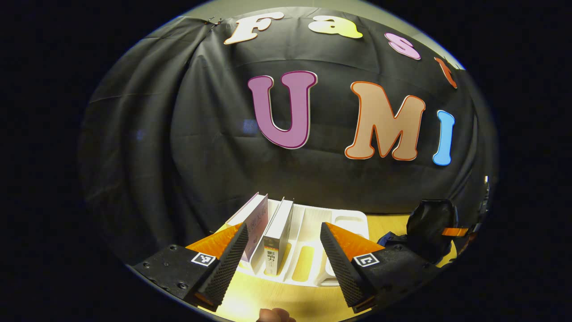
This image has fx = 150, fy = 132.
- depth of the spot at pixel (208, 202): 0.60 m
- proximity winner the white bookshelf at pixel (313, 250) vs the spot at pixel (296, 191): the white bookshelf at pixel (313, 250)
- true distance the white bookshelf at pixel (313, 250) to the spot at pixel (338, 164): 0.35 m
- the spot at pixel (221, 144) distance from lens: 0.60 m
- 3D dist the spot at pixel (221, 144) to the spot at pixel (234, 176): 0.18 m
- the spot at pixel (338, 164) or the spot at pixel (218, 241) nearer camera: the spot at pixel (218, 241)
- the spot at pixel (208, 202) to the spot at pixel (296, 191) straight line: 0.43 m
